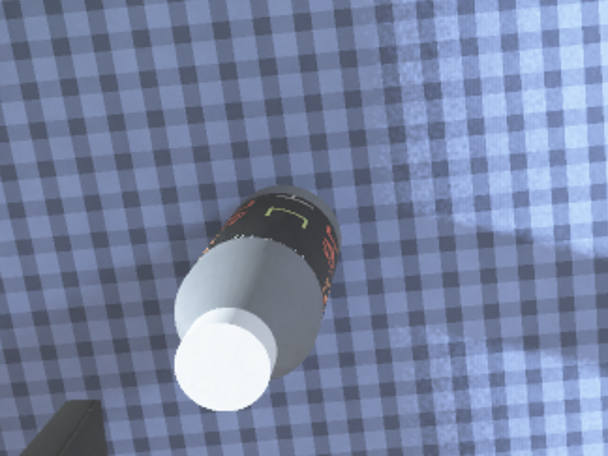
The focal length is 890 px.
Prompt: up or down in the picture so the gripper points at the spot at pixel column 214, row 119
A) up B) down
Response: A

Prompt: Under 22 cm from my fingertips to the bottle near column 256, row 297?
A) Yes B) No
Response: A

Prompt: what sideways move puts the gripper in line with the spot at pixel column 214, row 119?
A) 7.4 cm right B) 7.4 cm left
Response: B

